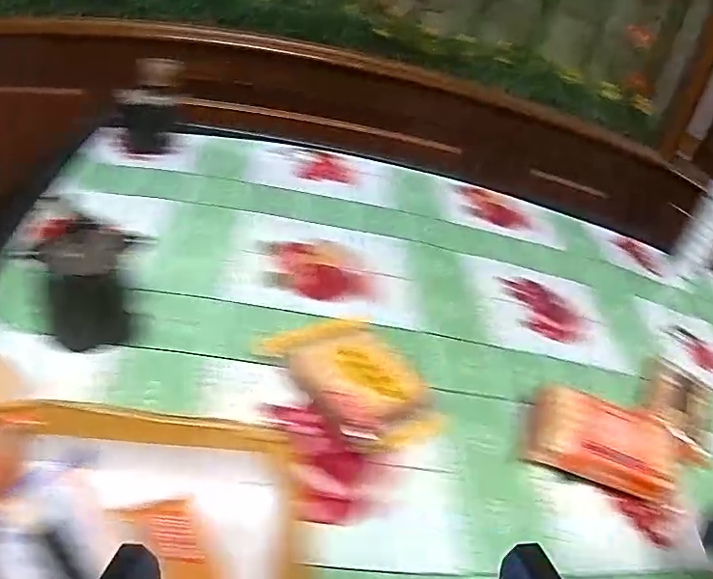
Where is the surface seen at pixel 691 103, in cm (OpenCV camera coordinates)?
(87.4, -52.6, 134.0)

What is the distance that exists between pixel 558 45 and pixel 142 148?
1152 millimetres

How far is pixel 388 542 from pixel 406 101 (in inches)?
44.97

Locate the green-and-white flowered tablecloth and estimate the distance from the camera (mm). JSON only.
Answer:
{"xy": [433, 287], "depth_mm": 493}

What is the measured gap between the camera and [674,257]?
71.9 cm

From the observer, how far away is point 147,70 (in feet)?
1.768

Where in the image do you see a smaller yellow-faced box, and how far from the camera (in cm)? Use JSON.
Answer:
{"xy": [358, 373], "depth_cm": 35.0}

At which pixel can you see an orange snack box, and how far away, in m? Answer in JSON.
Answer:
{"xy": [611, 445], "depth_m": 0.345}

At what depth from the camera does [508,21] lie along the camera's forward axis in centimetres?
129.4

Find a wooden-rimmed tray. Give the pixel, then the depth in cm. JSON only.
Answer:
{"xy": [160, 423], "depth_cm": 25.0}

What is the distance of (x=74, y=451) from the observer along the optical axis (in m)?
0.250

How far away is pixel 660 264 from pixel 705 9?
3.441ft

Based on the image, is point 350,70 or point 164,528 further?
point 350,70

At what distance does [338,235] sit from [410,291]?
0.286ft

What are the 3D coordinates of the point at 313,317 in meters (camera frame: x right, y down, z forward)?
(-0.030, 0.020, 0.415)

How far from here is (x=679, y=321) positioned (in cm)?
59.6

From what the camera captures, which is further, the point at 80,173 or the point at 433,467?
the point at 80,173

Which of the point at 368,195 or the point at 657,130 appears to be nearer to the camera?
the point at 368,195

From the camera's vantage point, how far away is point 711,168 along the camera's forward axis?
1.484 m

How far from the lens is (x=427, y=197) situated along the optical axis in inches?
25.21

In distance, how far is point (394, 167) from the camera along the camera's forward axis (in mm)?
682
